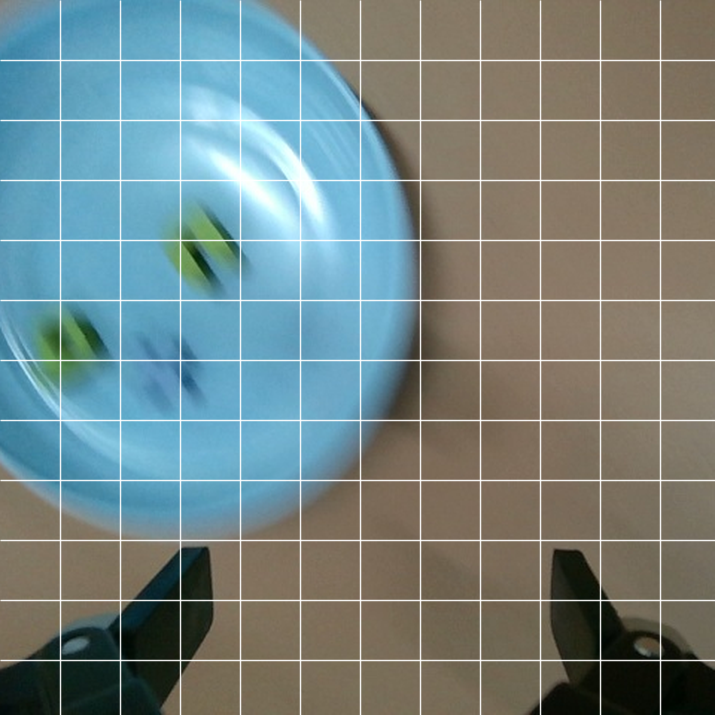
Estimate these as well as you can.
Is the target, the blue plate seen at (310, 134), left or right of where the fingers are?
left
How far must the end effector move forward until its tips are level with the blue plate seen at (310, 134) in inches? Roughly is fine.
2
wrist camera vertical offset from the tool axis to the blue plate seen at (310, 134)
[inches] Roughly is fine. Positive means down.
-6
